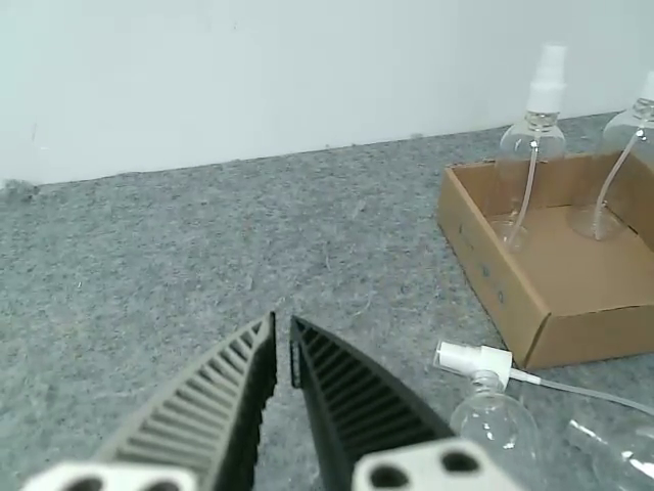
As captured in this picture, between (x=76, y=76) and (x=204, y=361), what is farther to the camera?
(x=76, y=76)

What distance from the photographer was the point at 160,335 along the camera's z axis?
1.260ft

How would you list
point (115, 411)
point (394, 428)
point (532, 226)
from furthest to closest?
point (532, 226)
point (115, 411)
point (394, 428)

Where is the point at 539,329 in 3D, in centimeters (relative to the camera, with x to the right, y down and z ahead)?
(14.0, 5.3, 30.4)

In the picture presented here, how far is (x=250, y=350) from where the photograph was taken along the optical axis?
11.7 centimetres

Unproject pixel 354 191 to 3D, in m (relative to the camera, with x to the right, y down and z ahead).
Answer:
(0.032, -0.065, 0.524)

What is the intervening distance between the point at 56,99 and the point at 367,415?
58.5cm

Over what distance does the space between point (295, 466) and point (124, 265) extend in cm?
26.7

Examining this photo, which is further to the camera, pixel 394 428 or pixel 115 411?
pixel 115 411

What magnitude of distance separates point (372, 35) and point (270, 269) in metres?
0.32

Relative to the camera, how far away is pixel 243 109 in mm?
580

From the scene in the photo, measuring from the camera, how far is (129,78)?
536 mm

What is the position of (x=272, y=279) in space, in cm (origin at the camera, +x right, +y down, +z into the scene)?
(-5.0, 2.9, 42.9)

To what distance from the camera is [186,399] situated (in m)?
0.10

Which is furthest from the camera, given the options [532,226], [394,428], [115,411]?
[532,226]

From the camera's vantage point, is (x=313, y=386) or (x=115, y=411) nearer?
(x=313, y=386)

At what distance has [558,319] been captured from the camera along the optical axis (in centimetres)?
29.5

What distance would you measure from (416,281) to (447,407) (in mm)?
123

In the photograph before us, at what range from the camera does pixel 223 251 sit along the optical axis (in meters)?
0.46

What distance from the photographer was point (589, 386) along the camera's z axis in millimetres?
319

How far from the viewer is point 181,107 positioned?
0.57 m

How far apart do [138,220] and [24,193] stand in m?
0.17
